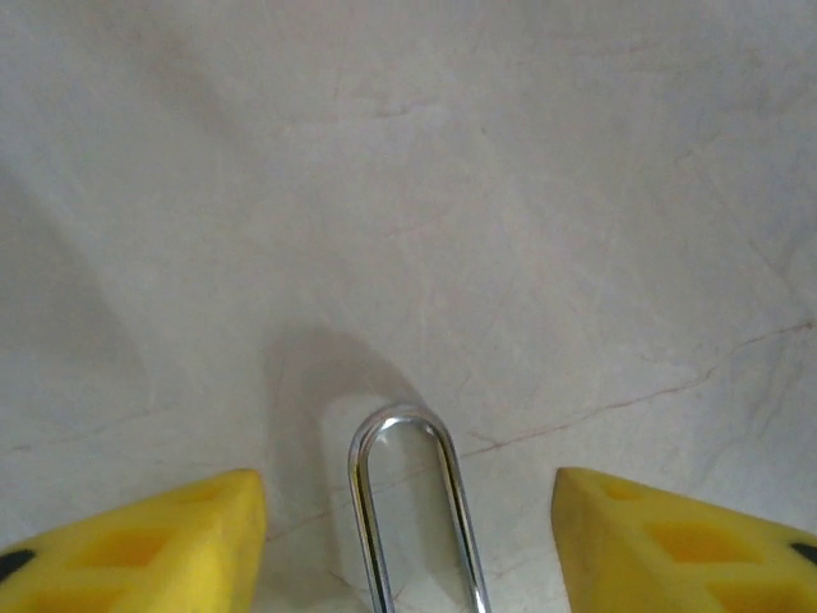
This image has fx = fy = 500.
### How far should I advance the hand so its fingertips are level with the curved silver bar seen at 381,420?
2 cm

